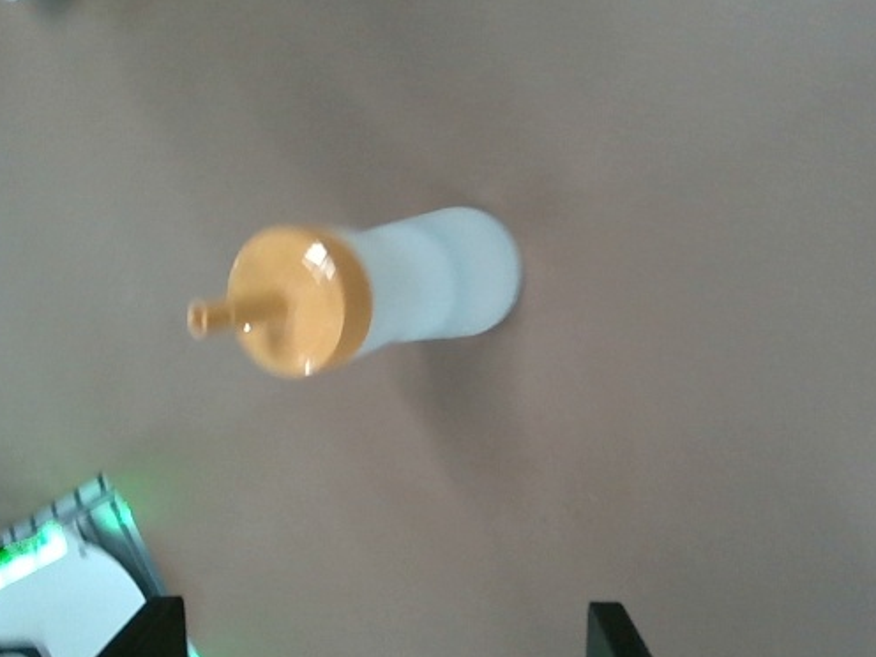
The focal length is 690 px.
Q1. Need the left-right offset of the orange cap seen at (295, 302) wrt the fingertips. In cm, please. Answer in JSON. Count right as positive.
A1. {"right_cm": -3.8}

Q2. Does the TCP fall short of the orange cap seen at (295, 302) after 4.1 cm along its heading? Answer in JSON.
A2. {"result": true}

